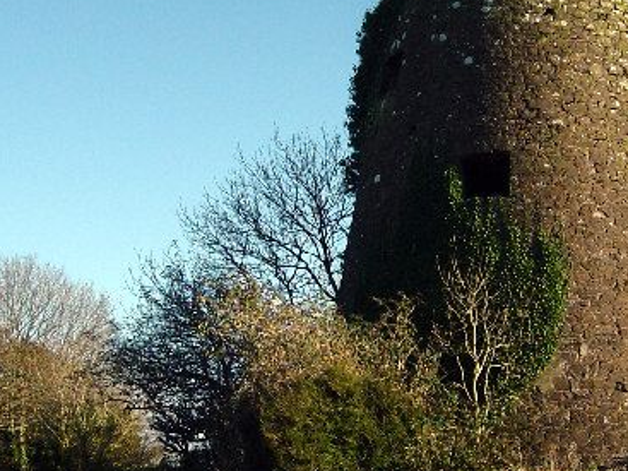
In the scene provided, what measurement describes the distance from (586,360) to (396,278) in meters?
3.11

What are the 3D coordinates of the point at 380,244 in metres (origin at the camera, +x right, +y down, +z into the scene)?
(1.05, 0.13, 16.81)

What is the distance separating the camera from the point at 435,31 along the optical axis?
17.4 m

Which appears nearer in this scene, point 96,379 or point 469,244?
point 469,244

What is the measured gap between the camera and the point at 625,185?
15806mm

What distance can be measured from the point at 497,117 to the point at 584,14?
2.31 meters

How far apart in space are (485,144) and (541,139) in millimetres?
853

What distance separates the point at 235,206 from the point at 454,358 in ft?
31.3

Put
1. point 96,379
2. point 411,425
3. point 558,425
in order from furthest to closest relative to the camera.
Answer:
point 96,379 → point 558,425 → point 411,425

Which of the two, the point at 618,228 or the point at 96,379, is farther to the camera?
the point at 96,379

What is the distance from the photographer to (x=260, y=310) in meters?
13.5

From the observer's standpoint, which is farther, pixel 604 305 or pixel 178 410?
pixel 178 410

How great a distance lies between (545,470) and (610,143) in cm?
513

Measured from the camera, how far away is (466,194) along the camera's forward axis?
1642 centimetres

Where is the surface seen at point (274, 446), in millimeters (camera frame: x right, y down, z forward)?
(-422, 2270, 11572)

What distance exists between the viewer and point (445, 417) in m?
13.0

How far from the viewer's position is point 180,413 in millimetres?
18797

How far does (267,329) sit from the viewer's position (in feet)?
43.2

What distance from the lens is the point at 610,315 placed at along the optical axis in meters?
15.1

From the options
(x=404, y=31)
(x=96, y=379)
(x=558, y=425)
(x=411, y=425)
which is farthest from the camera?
(x=96, y=379)

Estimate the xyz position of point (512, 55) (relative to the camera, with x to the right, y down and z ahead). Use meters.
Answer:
(3.07, -2.78, 16.45)

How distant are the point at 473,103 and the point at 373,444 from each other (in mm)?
6589

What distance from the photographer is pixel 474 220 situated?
15.8 m
